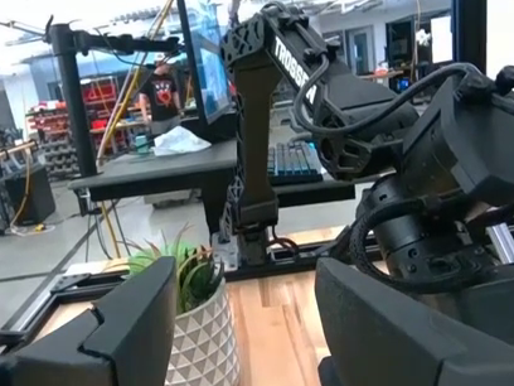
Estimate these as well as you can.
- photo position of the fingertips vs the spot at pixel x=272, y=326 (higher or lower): higher
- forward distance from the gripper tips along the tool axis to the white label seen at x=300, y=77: 292 mm
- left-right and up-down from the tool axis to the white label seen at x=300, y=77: right 71 mm and up 36 mm
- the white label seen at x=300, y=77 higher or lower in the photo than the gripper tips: higher
